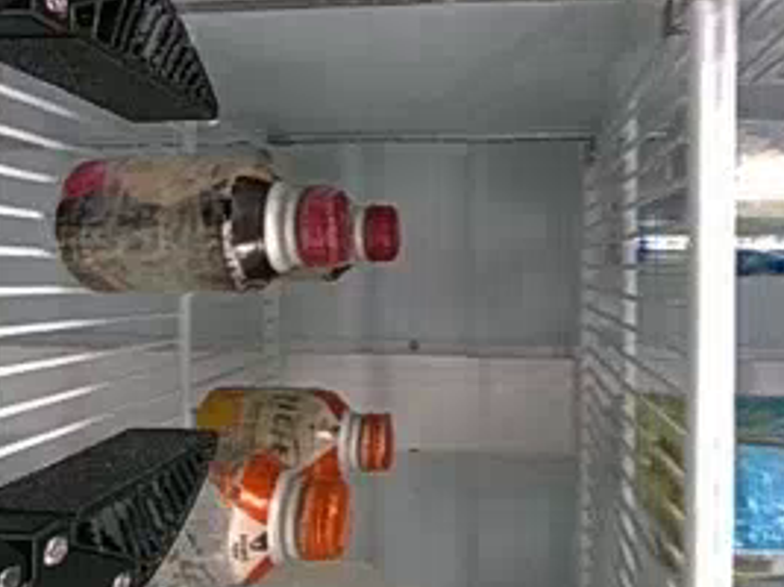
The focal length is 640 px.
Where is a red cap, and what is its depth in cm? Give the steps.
Position in the image: (324, 227)
Edges: (324, 186), (324, 265)
Size in pixels = 265 - 186 = 79 px
Real size ≈ 3.6 cm
Depth = focal length × real size / size in pixels = 640 × 3.6 / 79 = 29.2 cm
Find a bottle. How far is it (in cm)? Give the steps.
Position in the image: (295, 424)
Edges: (200, 402), (393, 450)
Size in pixels = √((393 - 200)² + (450 - 402)²) = 199 px
Real size ≈ 13.3 cm
Depth = focal length × real size / size in pixels = 640 × 13.3 / 199 = 42.8 cm
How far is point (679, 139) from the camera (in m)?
0.266
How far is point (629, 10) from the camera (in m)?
0.281
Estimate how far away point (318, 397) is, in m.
0.425
